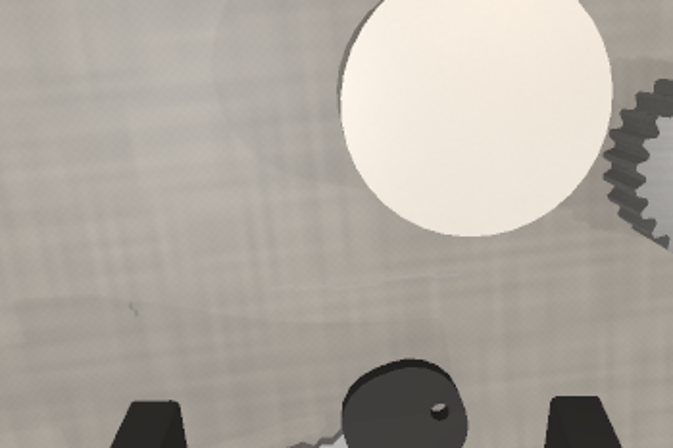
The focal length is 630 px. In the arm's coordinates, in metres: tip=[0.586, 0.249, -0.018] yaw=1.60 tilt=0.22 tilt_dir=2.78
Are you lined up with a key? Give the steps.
Key: pixel (379, 431)
Going straight down, the gripper lands at: (360, 390)
Gap right in the picture ≈ 0.004 m
Gap up in the picture ≈ -0.010 m
Picture right, in the arm's axes = (cos(yaw), sin(yaw)) = (cos(1.60), sin(1.60)) = (-0.029, 1.000)
Picture up, in the arm's axes = (-sin(yaw), cos(yaw)) = (-1.000, -0.029)
Move = gap right × picture right + gap up × picture up = 0.004 × (-0.029, 1.000) + (-0.010) × (-1.000, -0.029) = (0.010, 0.004) m
Goal = tip + move = (0.586, 0.249) + (0.010, 0.004) = (0.596, 0.253) m
Distance to move = √(0.010² + 0.004²) = 0.011 m
Lined up (within 0.02 m)? 0.011 < 0.02, so yes
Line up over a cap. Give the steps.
Cap: pixel (475, 97)
Going straight down, the gripper lands at: (360, 390)
Gap right in the picture ≈ 0.019 m
Gap up in the picture ≈ 0.062 m
Picture right, in the arm's axes = (cos(yaw), sin(yaw)) = (cos(1.60), sin(1.60)) = (-0.029, 1.000)
Picture up, in the arm's axes = (-sin(yaw), cos(yaw)) = (-1.000, -0.029)
Move = gap right × picture right + gap up × picture up = 0.019 × (-0.029, 1.000) + 0.062 × (-1.000, -0.029) = (-0.063, 0.017) m
Goal = tip + move = (0.586, 0.249) + (-0.063, 0.017) = (0.523, 0.266) m
Distance to move = √((-0.063)² + 0.017²) = 0.065 m
Lined up already (within 0.02 m)? 0.065 ≥ 0.02, so no
